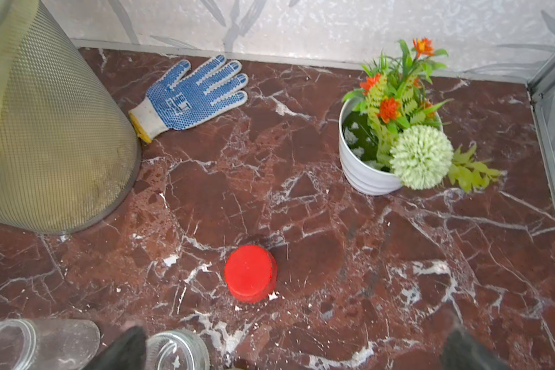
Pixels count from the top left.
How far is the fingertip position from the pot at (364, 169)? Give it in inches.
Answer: The gap is 11.5 inches.
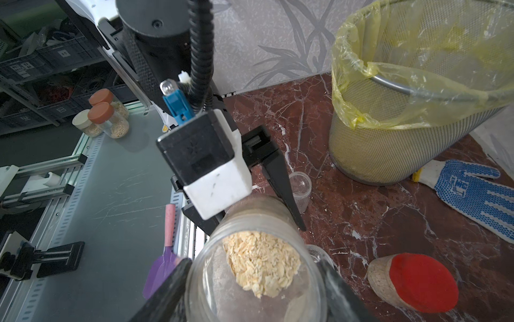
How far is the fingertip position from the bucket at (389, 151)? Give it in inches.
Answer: The gap is 14.5 inches.
